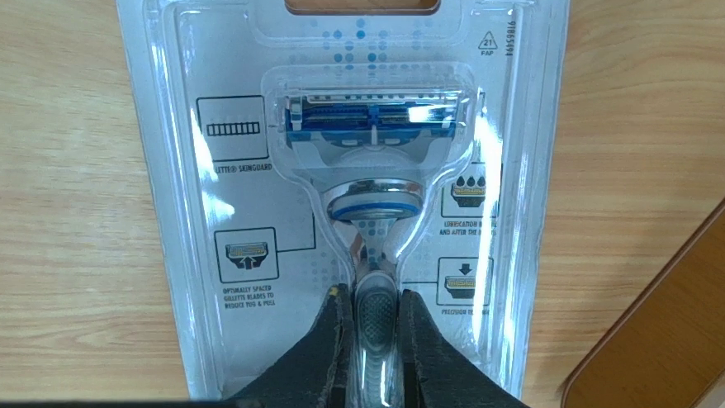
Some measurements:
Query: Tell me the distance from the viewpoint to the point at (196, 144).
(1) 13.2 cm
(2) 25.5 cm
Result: 1
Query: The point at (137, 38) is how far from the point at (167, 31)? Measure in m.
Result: 0.006 m
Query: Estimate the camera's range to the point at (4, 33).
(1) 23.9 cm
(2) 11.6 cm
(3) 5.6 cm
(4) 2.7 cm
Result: 2
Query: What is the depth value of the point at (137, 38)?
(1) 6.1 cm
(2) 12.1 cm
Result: 2
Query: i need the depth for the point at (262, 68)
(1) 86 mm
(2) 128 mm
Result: 2
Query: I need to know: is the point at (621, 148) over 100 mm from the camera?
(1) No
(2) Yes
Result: 2
